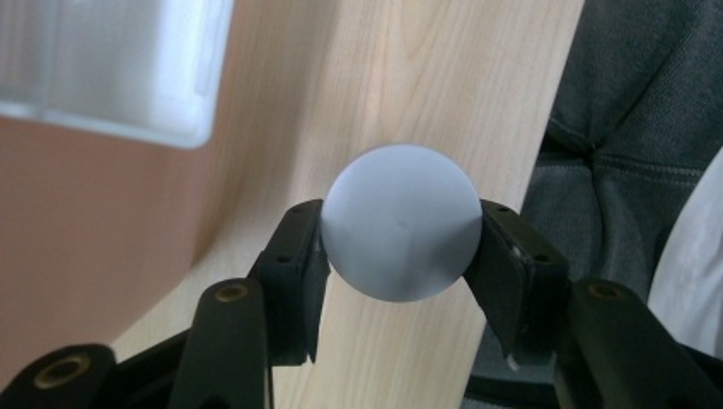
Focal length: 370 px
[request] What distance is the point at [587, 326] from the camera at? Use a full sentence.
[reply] Looking through the camera, the point at [587, 326] is about 6.3 cm away.
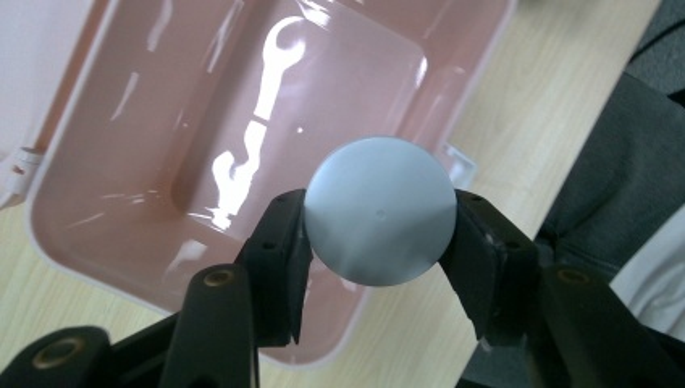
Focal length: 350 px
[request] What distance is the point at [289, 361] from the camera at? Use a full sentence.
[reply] Looking through the camera, the point at [289, 361] is about 16.9 cm away.
